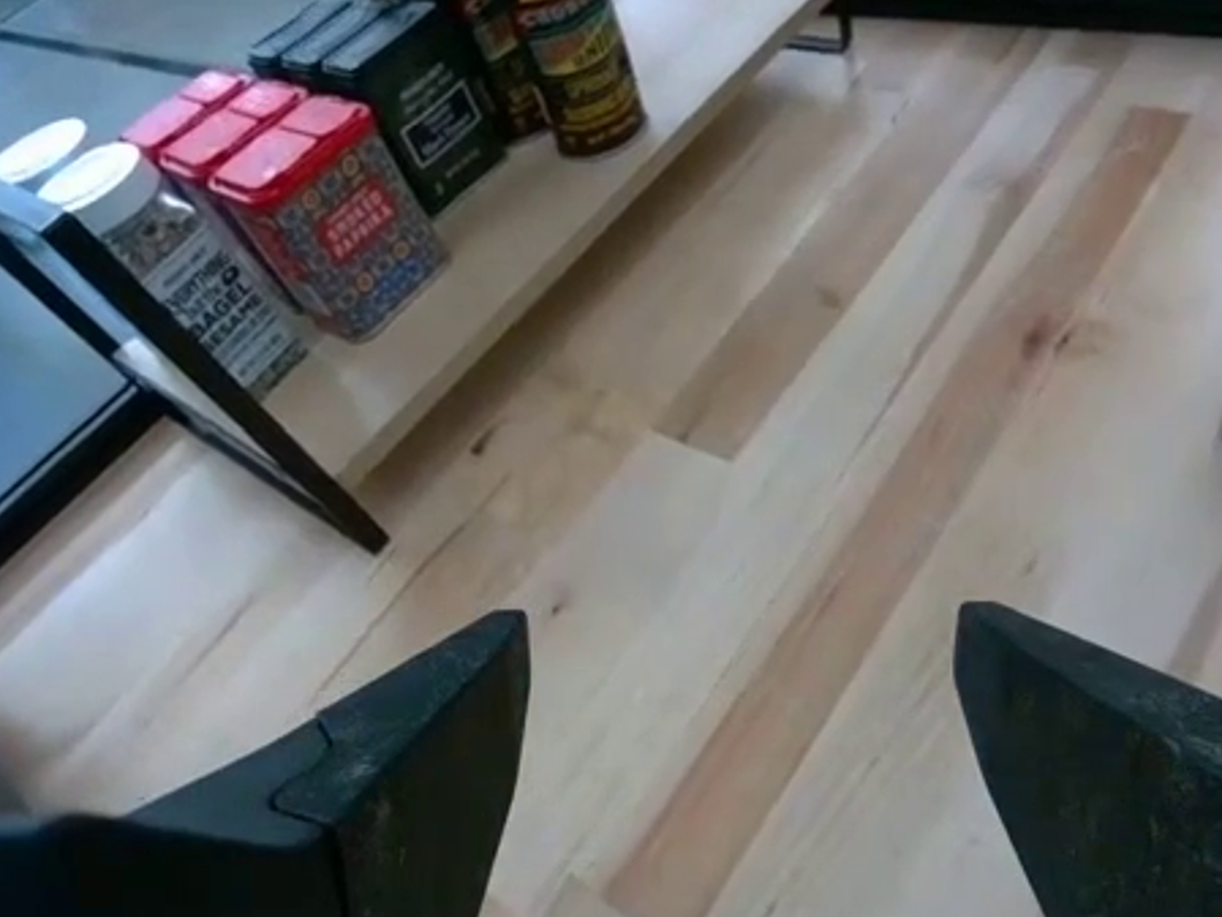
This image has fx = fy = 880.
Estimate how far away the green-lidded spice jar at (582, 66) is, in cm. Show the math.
Physical size ≈ 4.5 cm
Edge pixels: (538, 81), (628, 51)
Size in pixels = √((628 - 538)² + (81 - 51)²) = 95 px
Depth = focal length × physical size / size in pixels = 880 × 4.5 / 95 = 41.7 cm
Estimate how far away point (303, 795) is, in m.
0.061
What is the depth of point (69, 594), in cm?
42.6
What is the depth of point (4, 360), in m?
2.345
